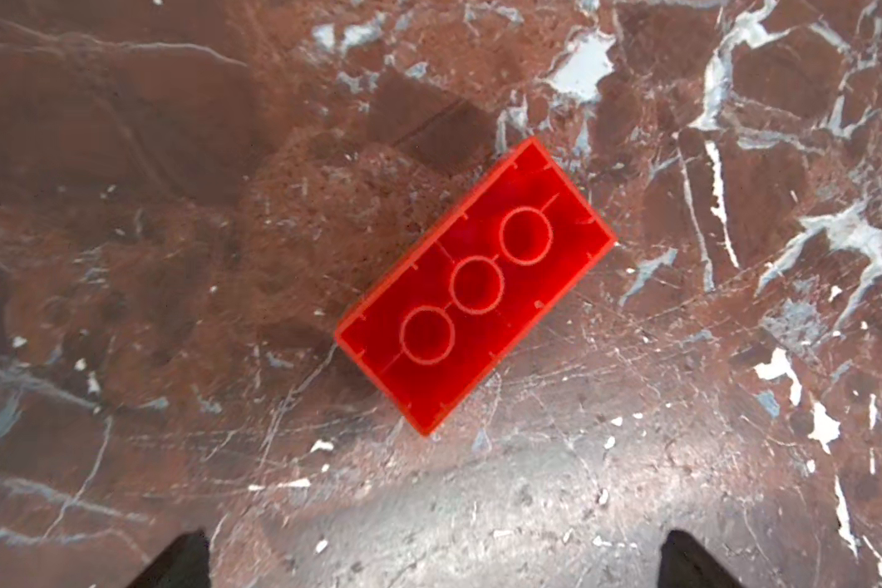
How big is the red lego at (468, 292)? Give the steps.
Real span ≈ 6.3 cm
Edges: (377, 384), (574, 187)
Span in the image = √((574 - 377)² + (384 - 187)²) = 279 px
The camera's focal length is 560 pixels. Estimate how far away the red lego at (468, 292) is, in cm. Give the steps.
Depth = focal length · real span / span in the image = 560 · 6.3 / 279 = 12.6 cm
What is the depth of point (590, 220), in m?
0.134
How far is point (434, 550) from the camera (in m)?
0.155
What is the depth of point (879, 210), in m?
0.168
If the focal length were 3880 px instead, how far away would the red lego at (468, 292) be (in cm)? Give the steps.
Depth = focal length · real span / span in the image = 3880 · 6.3 / 279 = 87.6 cm
